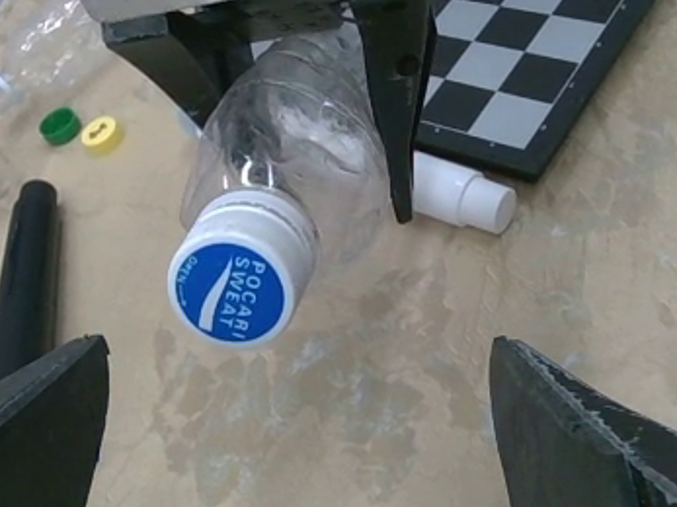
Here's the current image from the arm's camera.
### Estimate the camera's range to the yellow cap at [102, 133]. In inches, please. Use a full sentence.
The depth of the yellow cap at [102, 133] is 21.9 in.

### Estimate the camera's range to the green cap at [61, 125]. In inches, please. Use a full sentence.
The depth of the green cap at [61, 125] is 23.2 in.

### Estimate the camera's range to the black mic at [18, 273]. In inches, please. Use a full sentence.
The depth of the black mic at [18, 273] is 18.2 in.

### Estimate the camera's range to point [135, 472]. In inches, please. Use a full sentence.
The depth of point [135, 472] is 15.4 in.

